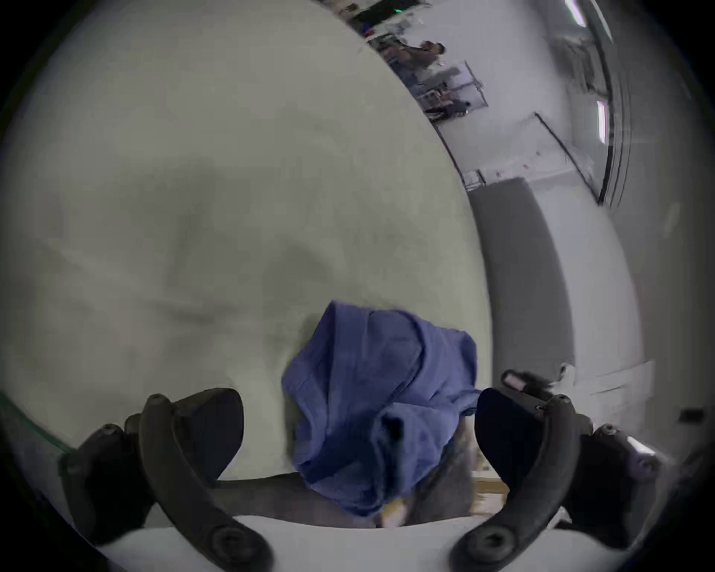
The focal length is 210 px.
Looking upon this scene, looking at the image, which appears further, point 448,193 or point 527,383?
point 448,193

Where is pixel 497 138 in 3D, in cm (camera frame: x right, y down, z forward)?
(489.1, -518.6, 516.2)

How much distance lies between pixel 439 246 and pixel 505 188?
1373 mm

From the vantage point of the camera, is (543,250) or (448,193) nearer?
(448,193)

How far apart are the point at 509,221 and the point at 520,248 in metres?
0.222

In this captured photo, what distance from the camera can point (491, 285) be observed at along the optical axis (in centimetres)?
112.0

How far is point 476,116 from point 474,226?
22.796ft

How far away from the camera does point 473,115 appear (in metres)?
4.714

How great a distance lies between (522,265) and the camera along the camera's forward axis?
1.017 meters

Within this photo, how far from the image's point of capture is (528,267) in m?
0.988

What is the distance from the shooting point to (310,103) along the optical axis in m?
0.181

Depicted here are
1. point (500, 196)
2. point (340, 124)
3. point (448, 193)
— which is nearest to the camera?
point (340, 124)

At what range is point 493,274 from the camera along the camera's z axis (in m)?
1.132

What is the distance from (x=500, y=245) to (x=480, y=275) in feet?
1.283

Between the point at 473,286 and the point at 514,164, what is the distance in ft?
28.219

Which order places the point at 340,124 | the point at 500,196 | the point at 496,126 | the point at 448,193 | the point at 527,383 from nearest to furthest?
the point at 340,124 < the point at 527,383 < the point at 448,193 < the point at 500,196 < the point at 496,126

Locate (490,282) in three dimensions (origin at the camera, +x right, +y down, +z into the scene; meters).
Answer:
(0.805, -0.029, 1.128)

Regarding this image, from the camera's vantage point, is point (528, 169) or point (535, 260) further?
point (528, 169)

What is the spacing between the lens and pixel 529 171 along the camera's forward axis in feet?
16.952

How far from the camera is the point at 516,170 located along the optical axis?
5529mm

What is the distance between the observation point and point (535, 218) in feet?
3.349

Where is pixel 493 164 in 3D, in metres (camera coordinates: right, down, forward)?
(5.172, -4.682, 6.164)

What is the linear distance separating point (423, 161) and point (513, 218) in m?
1.079
